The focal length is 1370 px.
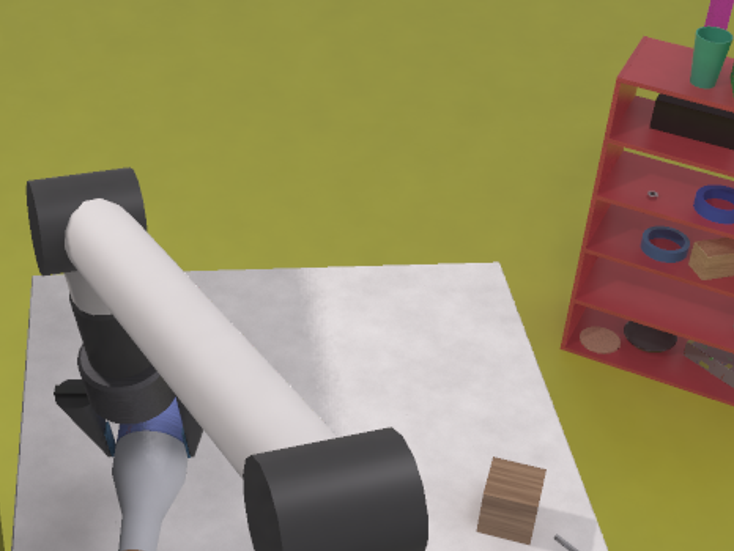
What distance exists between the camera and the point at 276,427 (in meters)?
0.65

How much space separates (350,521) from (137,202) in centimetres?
35.3

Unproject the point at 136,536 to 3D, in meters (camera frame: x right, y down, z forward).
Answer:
(-0.178, 0.201, 1.049)

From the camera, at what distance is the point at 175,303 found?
75.9 centimetres

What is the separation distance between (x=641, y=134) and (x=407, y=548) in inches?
85.51

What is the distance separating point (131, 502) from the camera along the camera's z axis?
1067mm

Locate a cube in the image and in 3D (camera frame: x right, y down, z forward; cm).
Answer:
(511,501), at (14.0, 22.0, 133.9)

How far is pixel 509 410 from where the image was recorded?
152.5cm

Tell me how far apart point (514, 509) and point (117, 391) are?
0.50 m

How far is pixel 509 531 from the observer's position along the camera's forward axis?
1362 mm

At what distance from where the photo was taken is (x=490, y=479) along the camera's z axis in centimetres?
135.9

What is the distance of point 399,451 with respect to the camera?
62.5cm

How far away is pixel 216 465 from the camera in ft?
4.66

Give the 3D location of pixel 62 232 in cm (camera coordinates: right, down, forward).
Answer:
(-19.6, -2.8, 87.1)

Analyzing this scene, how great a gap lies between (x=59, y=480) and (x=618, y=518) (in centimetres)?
147.0
